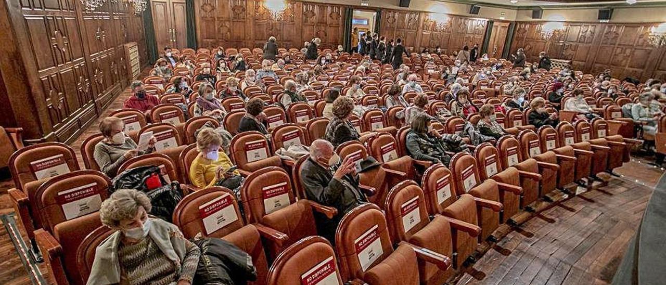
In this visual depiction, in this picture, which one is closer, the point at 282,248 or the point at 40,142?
the point at 282,248

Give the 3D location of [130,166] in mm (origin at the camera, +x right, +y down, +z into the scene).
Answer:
(-1565, 183, 2518)

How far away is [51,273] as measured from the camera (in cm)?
199

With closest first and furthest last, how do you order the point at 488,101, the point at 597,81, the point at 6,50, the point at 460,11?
1. the point at 6,50
2. the point at 488,101
3. the point at 597,81
4. the point at 460,11

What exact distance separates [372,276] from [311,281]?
1.23ft

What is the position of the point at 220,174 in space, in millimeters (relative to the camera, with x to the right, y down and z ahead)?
(-894, 255, 2600)

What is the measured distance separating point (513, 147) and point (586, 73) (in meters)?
15.0

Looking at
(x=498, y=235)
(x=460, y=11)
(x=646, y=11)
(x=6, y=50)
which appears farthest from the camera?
(x=460, y=11)

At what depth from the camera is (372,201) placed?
313cm

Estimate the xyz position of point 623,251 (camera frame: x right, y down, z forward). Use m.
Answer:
(2.56, 0.96, 2.88)

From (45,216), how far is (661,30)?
18014 mm

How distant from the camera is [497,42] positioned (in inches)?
707

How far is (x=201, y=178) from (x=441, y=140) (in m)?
2.77

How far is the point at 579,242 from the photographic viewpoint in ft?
9.89

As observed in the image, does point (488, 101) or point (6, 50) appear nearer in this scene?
point (6, 50)

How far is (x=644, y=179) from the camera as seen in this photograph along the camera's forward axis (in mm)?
4871

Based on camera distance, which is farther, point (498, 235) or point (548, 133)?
point (548, 133)

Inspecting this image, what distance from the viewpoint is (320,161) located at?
254 cm

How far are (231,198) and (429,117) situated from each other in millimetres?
2476

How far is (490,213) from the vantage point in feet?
9.30

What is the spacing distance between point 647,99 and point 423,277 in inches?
282

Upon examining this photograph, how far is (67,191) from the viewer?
2.17 m

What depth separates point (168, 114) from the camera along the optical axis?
442cm
